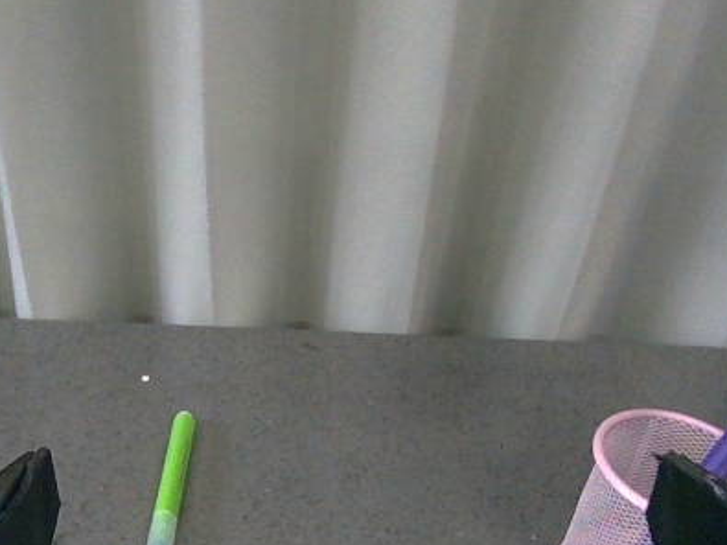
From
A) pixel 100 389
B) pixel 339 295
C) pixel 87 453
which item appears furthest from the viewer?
pixel 339 295

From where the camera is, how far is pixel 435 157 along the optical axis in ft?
1.924

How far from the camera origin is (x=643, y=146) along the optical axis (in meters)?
0.629

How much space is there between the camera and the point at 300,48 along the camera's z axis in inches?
22.00

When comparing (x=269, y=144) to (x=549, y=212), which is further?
(x=549, y=212)

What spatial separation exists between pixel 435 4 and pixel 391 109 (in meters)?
0.080

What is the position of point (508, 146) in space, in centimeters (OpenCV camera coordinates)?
(12.0, -10.5, 64.4)

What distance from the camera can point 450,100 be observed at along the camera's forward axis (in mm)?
571

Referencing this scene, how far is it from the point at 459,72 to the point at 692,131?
0.222 meters

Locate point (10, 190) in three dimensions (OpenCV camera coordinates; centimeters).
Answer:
(-28.0, -6.6, 56.1)

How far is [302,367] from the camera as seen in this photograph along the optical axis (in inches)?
23.83

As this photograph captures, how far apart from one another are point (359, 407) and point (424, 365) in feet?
0.285

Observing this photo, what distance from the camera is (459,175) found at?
25.12 inches

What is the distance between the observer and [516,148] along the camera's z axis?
641 millimetres

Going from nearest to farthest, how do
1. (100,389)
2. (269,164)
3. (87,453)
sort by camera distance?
(87,453) → (100,389) → (269,164)

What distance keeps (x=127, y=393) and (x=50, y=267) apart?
146 mm

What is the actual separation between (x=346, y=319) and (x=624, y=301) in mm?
268

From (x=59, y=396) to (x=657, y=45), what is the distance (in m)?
0.508

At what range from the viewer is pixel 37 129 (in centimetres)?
54.9

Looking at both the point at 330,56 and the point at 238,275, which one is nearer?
the point at 330,56

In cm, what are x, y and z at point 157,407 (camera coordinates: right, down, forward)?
(-15.6, 10.2, 53.6)

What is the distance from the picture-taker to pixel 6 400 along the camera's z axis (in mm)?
522

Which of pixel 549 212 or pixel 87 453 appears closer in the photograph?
pixel 87 453
